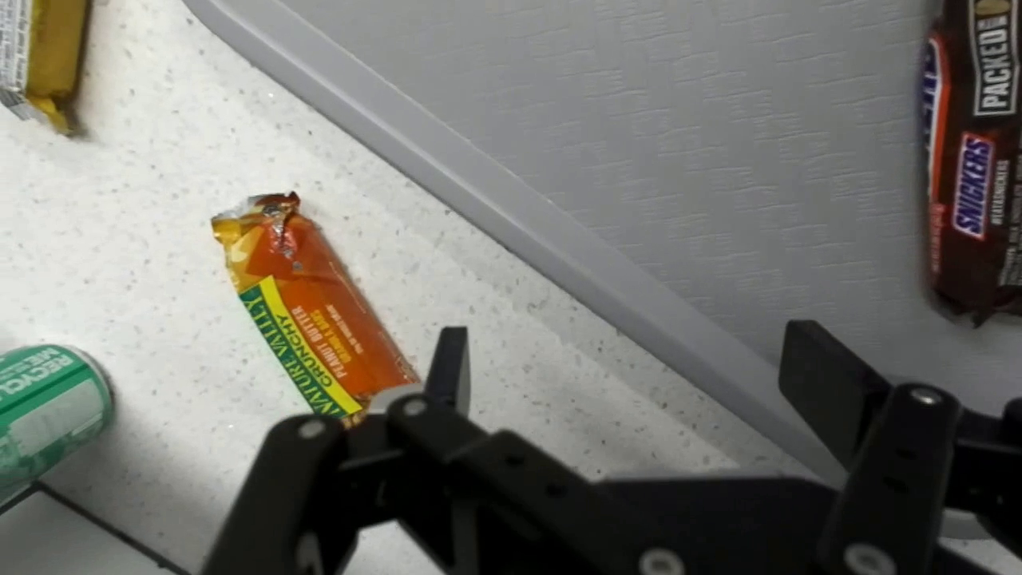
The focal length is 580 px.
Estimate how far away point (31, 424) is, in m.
0.253
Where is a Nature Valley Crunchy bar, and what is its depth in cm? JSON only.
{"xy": [319, 319], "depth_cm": 23.4}
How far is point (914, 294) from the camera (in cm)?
21.3
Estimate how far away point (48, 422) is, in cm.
25.9
